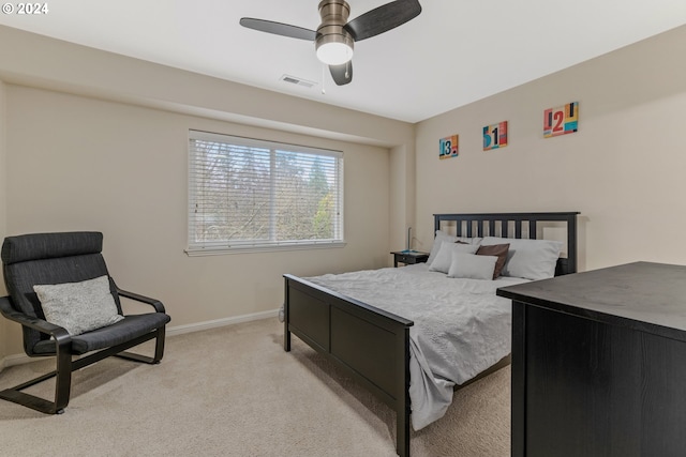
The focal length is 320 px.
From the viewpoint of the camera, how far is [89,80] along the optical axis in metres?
2.67

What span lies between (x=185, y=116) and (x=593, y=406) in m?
3.86

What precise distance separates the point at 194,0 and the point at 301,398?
276cm

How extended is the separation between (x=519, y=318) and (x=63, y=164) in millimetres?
3643

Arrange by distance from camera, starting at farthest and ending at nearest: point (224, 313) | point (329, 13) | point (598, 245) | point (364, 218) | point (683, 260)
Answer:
point (364, 218) > point (224, 313) > point (598, 245) > point (683, 260) > point (329, 13)

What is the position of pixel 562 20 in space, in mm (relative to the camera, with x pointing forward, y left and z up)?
(2324, -1597, 1515)

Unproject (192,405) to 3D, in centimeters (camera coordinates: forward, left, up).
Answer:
(211, 100, -117)

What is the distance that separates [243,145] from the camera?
3762mm

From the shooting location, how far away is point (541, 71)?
3141 millimetres

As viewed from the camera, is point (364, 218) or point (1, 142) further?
point (364, 218)

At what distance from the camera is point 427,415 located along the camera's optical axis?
1.61 metres

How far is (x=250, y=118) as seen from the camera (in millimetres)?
3486

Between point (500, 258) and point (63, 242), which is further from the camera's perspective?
point (500, 258)

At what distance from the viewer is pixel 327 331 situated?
2.38 m

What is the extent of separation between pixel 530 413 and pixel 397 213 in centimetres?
406

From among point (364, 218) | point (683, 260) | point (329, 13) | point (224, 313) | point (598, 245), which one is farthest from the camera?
point (364, 218)

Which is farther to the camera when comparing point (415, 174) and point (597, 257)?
point (415, 174)

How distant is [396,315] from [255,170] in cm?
272

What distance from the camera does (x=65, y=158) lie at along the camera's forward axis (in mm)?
2838

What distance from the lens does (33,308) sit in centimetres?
232

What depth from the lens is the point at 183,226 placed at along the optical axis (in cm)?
342

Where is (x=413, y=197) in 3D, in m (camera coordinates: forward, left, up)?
(4.79, -1.05, 0.47)

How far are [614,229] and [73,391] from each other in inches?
175
